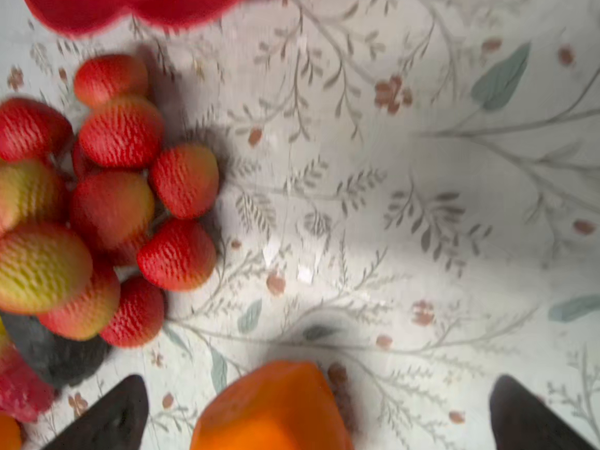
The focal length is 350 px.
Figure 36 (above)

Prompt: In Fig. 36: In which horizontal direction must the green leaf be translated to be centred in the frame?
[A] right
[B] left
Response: [B]

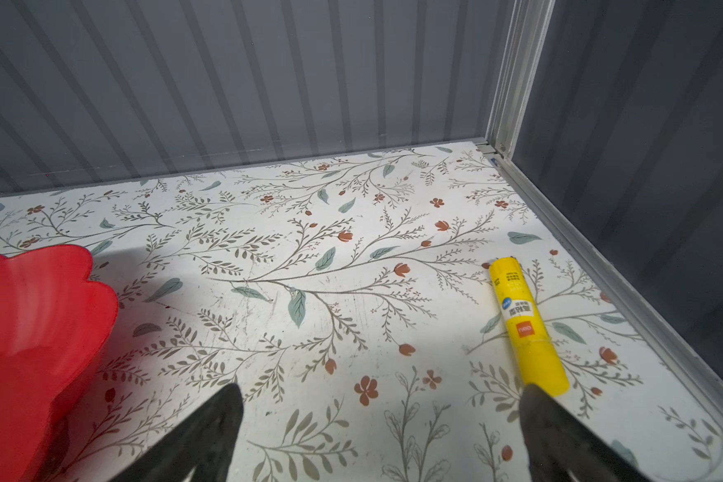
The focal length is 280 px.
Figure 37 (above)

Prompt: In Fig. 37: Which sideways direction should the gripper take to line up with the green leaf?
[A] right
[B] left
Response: [A]

